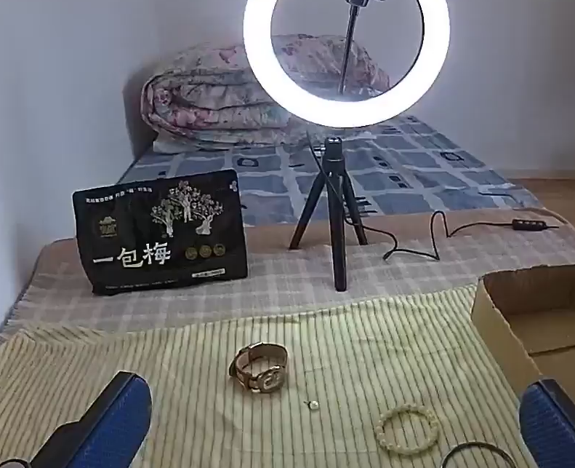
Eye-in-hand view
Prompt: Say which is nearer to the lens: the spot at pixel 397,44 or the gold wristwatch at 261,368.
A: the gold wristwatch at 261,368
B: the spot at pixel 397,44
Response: A

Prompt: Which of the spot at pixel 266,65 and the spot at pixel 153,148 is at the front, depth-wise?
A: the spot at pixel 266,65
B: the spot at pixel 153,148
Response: A

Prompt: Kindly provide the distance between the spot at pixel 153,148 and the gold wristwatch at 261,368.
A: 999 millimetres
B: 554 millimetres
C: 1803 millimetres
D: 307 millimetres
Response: A

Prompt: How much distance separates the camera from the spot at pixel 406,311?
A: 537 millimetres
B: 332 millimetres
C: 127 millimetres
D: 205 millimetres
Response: A

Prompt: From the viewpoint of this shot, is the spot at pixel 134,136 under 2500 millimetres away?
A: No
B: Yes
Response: B

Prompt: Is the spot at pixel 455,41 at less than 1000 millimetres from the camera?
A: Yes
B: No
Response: B

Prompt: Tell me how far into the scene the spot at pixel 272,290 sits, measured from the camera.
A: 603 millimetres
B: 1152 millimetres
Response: A

